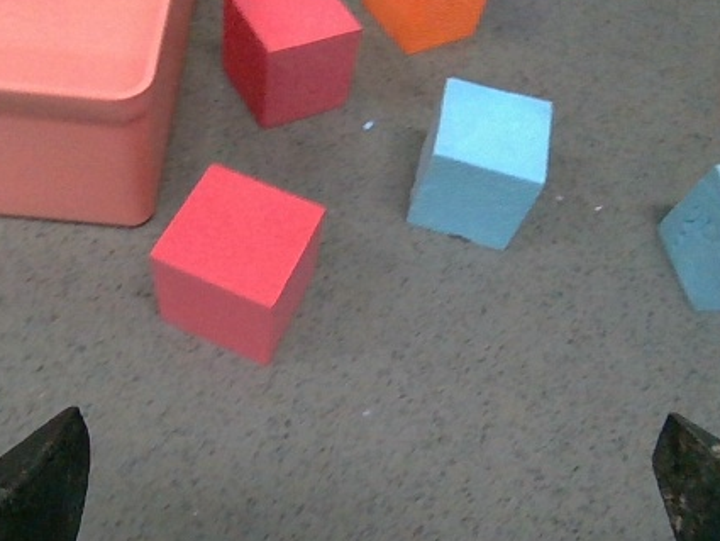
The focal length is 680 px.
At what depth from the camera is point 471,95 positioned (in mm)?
376

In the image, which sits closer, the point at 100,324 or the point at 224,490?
the point at 224,490

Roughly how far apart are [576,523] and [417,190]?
0.184 meters

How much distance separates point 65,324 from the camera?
1.043ft

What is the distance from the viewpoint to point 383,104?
1.465 feet

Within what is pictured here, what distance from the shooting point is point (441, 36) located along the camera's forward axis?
1.579 feet

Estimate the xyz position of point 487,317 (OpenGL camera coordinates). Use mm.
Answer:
(67, -26, -367)

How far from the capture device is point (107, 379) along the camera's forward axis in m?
0.306

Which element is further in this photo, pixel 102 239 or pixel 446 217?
pixel 446 217

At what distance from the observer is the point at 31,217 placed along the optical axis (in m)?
0.344

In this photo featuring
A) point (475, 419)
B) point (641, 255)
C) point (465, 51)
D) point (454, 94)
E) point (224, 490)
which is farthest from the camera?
point (465, 51)

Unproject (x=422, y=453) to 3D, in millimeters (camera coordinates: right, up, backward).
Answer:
(29, -86, -316)

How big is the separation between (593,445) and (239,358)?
0.179 metres

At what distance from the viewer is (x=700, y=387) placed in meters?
0.367

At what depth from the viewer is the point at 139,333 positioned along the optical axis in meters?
0.323

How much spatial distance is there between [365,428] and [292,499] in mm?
49

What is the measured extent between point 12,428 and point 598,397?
0.285 m

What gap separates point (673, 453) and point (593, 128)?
15.93 inches

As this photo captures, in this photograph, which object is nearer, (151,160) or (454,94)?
(151,160)

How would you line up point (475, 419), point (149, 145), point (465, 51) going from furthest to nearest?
point (465, 51), point (475, 419), point (149, 145)

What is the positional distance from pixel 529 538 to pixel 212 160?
0.262m

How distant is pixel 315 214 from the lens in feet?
1.017

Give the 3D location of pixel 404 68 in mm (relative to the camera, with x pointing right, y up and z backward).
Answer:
(29, 136, -469)
